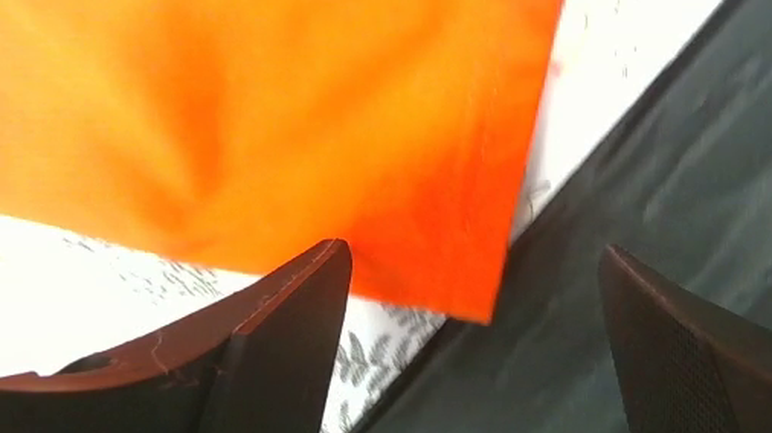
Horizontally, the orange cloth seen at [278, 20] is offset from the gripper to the left.
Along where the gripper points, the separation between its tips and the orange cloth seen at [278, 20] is 48 millimetres.
